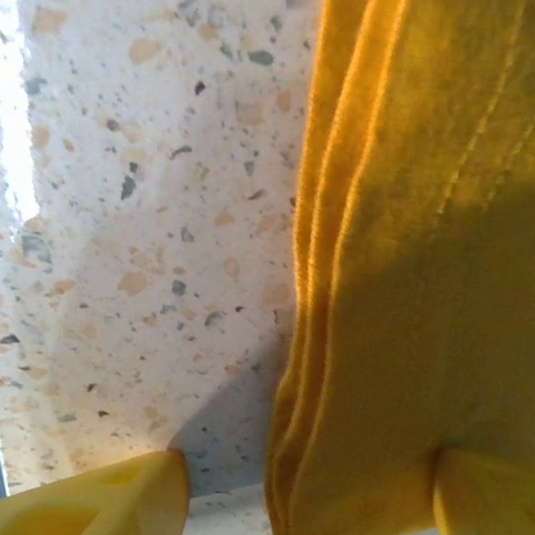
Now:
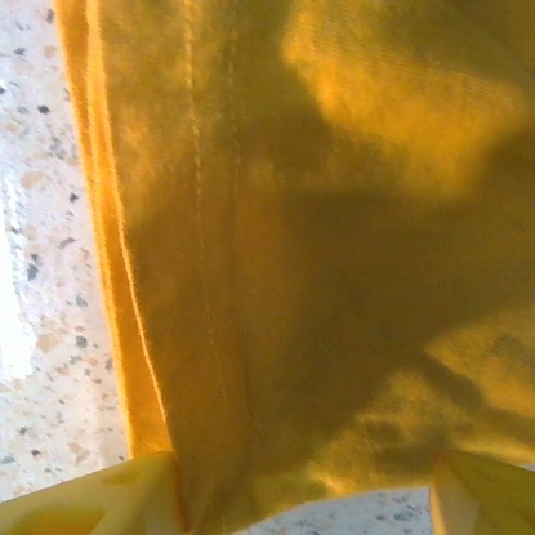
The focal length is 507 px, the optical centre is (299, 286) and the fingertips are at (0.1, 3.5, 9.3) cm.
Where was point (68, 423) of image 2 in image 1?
[147, 384]
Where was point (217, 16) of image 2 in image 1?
out of view
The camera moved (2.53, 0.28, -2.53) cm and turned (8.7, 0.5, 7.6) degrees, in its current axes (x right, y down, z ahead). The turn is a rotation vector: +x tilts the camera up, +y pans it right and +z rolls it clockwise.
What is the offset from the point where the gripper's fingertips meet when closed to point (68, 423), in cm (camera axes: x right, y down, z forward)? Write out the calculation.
Match in image 1: (147, 384)
Lens distortion: small
With the camera's turn undone = (147, 384) rotated by (-8.7, -0.5, -7.6) degrees = (155, 488)
Shift in x = 155 - 68 = 87 px
Pixels from centre = 155 - 299 = -144 px
Depth = (focal length * move right - pixels from centre * move ahead) / shift = (507 * 2.53 - (-144) * (-2.53)) / 87 = (1282.71 - 364.32) / 87 = 918.39 / 87 = 10.6 cm
Right of the camera = (x - centre x) * depth / focal length = (68 - 299) * 10.6 / 507 = -4.8 cm
Down from the camera = (y - centre y) * depth / focal length = (423 - 286) * 10.6 / 507 = 2.9 cm
Offset = (right, down, depth) - fingertips = (-4.8, 2.9, 10.6) - (0.1, 3.5, 9.3) = (-4.9, -0.6, 1.3) cm
Between the fingers? maybe
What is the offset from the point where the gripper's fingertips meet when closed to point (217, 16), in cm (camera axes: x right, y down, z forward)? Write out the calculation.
Match in image 1: out of view, so can't triangulate
Depth by eye ~ 8.0 cm
Right of the camera = (x - centre x) * depth / focal length = (217 - 299) * 8.0 / 507 = -1.3 cm
Down from the camera = (y - centre y) * depth / focal length = (16 - 286) * 8.0 / 507 = -4.3 cm
Offset = (right, down, depth) - fingertips = (-1.3, -4.3, 8.0) - (0.1, 3.5, 9.3) = (-1.4, -7.8, -1.3) cm
Between the fingers? no
